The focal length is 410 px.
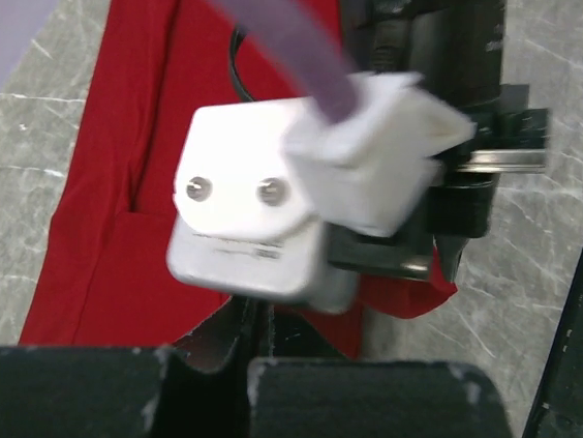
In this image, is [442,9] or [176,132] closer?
[442,9]

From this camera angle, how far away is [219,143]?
0.09 meters

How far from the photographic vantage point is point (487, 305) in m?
0.30

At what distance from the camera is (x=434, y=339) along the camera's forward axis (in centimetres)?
29.8

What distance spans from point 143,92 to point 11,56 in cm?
26.1

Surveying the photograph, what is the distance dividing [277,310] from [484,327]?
24.4 cm

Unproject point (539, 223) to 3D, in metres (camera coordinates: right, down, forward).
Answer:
(0.187, 0.003, 0.307)

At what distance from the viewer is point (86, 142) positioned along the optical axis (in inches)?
18.26

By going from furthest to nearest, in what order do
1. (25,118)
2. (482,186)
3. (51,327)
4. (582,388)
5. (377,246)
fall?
(25,118)
(51,327)
(582,388)
(482,186)
(377,246)

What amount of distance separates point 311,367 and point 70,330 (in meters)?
0.42

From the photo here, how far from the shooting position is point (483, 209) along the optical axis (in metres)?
0.12

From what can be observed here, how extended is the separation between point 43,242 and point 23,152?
14.0 centimetres

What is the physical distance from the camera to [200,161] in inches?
3.67

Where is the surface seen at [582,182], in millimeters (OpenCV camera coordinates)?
(220, -27, 308)

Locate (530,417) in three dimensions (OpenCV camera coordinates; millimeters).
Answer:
(160, 132, 266)

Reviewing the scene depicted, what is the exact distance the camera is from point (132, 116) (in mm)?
453

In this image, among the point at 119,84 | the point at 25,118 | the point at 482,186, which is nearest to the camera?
the point at 482,186

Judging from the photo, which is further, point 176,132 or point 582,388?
point 176,132

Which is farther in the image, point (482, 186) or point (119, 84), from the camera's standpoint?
point (119, 84)

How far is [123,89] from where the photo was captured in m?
0.47

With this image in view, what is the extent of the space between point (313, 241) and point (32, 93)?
598 millimetres

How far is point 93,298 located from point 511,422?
36.5cm

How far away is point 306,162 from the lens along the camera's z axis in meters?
0.07
